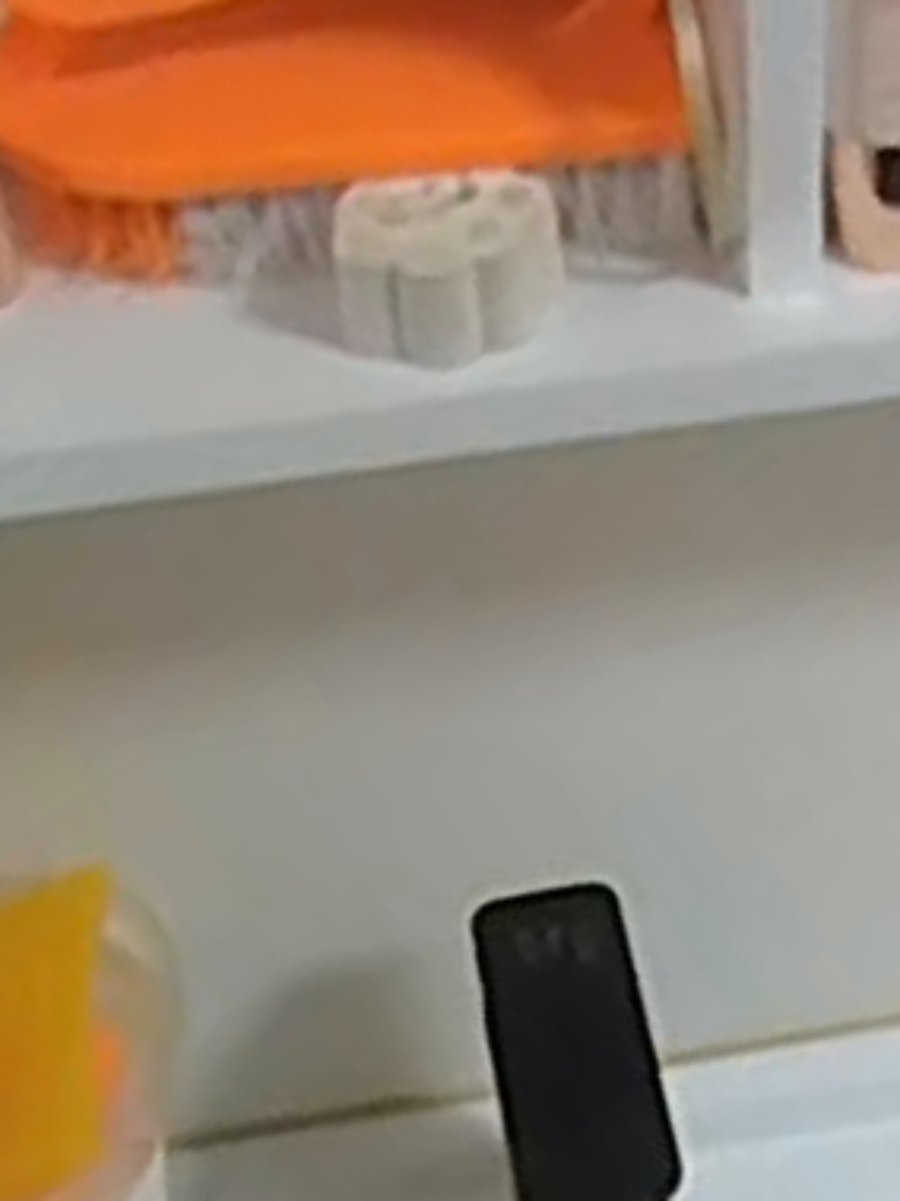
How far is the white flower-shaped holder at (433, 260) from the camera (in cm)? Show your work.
Edge pixels: (332, 271), (565, 271)
Real size ≈ 4.5 cm
Size in pixels = 565 - 332 = 233 px
Focal length ≈ 2270 px
Distance = focal length · real size / size in pixels = 2270 · 4.5 / 233 = 43.8 cm
